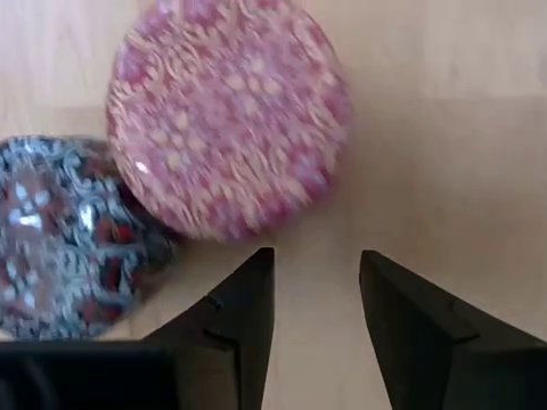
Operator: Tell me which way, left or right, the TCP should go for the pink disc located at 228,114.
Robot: Left.
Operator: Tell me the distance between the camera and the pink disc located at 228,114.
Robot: About 83 mm.
